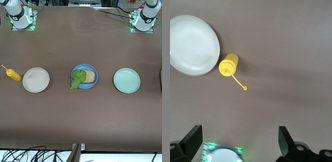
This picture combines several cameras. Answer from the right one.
<question>Say whether the yellow squeeze bottle at pixel (228,64) is less than 0.45 m from the pincer tips. Answer yes or no.</question>
<answer>yes</answer>
<question>can u tell if the beige plate at pixel (190,44) is left or right of gripper</question>
<answer>left</answer>
<question>After going 0.2 m forward, am I still short of the beige plate at pixel (190,44)? Answer yes or no.</question>
<answer>yes</answer>
